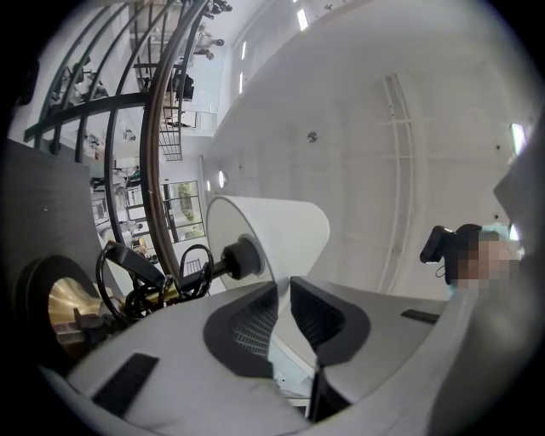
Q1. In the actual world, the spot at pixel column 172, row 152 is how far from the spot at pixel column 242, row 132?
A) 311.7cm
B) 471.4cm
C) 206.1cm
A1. A) 311.7cm

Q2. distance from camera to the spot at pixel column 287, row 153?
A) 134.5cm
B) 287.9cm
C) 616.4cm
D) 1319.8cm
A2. B) 287.9cm

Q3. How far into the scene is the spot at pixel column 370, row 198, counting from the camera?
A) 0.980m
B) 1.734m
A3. B) 1.734m

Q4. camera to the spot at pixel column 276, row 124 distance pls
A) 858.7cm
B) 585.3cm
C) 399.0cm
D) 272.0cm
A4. D) 272.0cm

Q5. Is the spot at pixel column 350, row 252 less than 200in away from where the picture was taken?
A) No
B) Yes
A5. B) Yes

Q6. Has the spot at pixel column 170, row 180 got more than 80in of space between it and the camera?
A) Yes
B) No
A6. A) Yes

